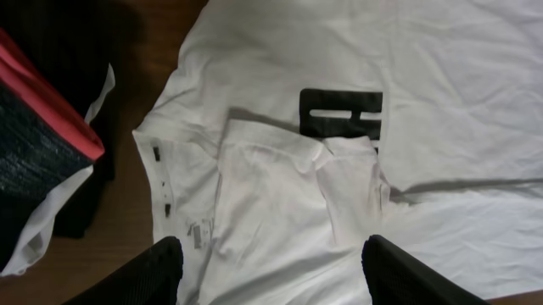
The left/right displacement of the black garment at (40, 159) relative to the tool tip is one hundred twenty-one millimetres left.
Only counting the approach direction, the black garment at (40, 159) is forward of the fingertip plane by fifty-five millimetres.
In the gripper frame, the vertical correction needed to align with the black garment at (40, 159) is six millimetres up.
